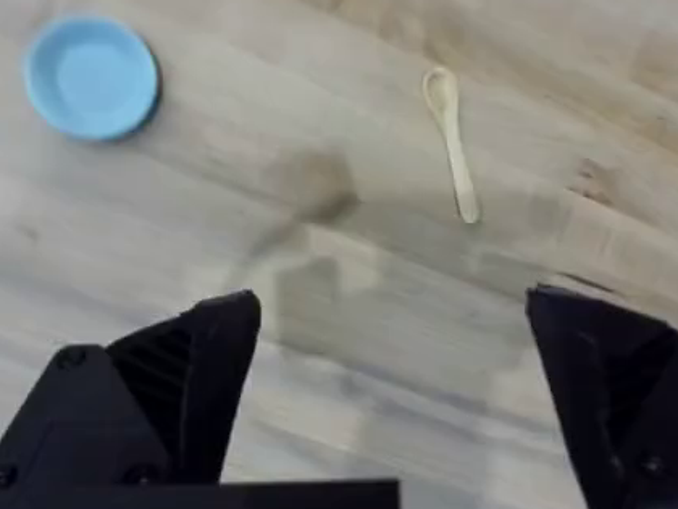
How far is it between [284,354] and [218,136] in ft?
0.514

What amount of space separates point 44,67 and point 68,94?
2.1 centimetres

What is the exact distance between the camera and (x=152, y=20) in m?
0.402

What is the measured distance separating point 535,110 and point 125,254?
0.994 feet

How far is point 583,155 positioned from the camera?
0.422m

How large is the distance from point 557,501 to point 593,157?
0.866ft

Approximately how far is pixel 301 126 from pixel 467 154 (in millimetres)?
119

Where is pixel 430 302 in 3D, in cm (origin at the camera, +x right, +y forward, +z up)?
(6.6, 42.3, -3.5)

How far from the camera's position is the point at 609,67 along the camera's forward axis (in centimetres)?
42.0

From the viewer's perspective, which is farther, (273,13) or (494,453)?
(494,453)

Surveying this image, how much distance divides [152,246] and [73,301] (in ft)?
0.207

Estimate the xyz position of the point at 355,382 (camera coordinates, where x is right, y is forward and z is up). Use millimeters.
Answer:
(13, 424, -92)

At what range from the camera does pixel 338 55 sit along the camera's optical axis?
40.9cm

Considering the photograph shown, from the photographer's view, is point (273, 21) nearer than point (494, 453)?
Yes

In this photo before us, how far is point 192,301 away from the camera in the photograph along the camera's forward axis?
1.357 ft

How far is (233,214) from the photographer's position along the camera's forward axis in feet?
1.350

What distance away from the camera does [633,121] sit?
0.423 meters

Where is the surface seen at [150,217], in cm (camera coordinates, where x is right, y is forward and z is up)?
(-12.5, 40.9, 2.5)

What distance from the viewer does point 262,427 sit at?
0.422 m

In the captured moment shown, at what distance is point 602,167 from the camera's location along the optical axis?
42.4cm
